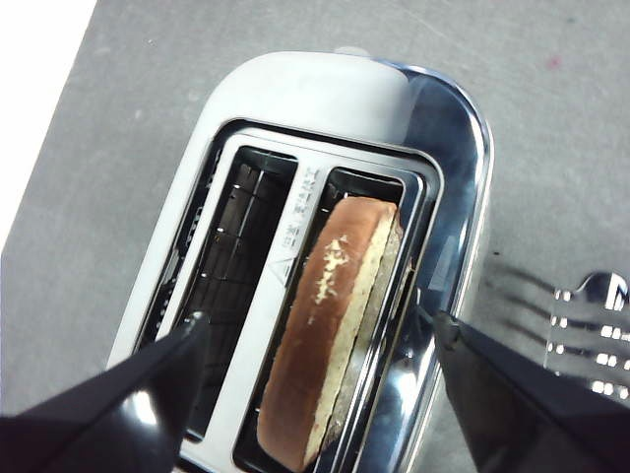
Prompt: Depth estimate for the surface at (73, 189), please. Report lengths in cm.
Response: 51.5

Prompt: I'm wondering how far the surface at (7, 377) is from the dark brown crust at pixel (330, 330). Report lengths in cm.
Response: 52.0

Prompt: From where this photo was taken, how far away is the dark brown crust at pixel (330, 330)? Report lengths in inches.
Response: 5.7

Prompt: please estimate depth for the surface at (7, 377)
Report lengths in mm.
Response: 502

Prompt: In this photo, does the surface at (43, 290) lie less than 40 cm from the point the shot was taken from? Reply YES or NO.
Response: NO

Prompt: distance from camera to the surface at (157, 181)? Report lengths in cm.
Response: 47.6

